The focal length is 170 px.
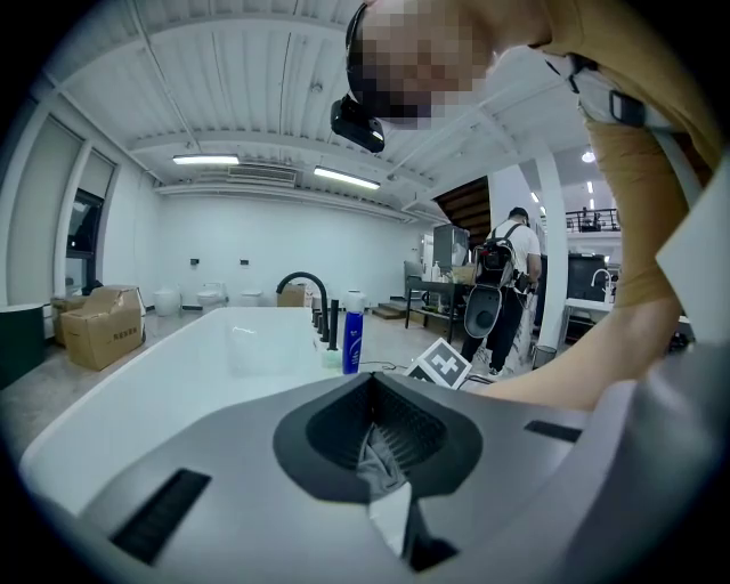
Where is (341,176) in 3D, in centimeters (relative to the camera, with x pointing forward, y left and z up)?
(251.8, 45.7, 189.8)

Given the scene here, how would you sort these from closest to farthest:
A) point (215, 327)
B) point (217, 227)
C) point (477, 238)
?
point (215, 327), point (217, 227), point (477, 238)

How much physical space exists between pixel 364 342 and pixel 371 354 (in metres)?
0.351

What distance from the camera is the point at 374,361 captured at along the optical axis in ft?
5.654

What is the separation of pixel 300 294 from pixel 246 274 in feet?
4.616

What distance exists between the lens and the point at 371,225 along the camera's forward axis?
420.2cm

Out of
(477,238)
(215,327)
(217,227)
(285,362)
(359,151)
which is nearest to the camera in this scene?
(215,327)

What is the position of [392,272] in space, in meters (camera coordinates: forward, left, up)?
(4.590, -0.636, 0.515)

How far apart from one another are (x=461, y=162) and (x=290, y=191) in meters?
3.174

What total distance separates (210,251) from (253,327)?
312.2 centimetres

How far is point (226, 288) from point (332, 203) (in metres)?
2.921

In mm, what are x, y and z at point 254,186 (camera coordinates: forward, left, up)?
(2681, 2217, 2034)

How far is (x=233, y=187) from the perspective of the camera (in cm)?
253.1

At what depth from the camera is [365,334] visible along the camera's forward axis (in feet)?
8.375

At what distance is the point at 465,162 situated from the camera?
217.8 cm

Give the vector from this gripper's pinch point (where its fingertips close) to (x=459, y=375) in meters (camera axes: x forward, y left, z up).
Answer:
(0.096, -0.114, -0.063)

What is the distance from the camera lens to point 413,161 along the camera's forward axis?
2.470 meters

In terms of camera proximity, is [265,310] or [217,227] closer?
[265,310]

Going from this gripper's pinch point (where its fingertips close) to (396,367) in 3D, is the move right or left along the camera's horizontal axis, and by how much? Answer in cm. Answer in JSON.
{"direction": "right", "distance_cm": 25.7}

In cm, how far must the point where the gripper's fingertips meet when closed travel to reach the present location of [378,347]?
208.1

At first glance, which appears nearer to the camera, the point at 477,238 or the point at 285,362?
the point at 285,362

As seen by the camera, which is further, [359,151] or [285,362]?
[359,151]

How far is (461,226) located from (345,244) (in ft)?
9.100

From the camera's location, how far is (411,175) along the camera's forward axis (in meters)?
2.758

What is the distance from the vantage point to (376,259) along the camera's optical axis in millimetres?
4356

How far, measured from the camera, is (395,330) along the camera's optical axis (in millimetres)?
2862

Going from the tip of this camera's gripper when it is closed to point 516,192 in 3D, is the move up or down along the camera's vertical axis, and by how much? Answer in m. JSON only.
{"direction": "up", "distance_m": 1.729}
